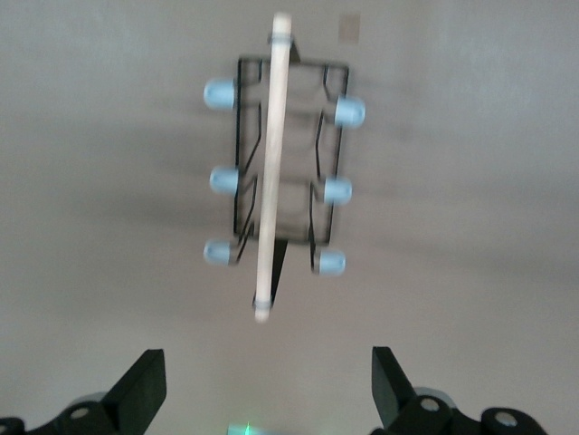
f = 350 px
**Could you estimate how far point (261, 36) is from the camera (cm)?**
The depth is 41 centimetres.

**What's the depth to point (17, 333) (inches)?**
Close to 23 inches.

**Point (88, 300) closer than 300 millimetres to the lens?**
no

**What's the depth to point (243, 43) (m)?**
Roughly 0.41 metres from the viewpoint.

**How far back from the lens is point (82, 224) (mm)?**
Close to 501 millimetres.

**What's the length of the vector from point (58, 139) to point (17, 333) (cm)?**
I get 35 centimetres.

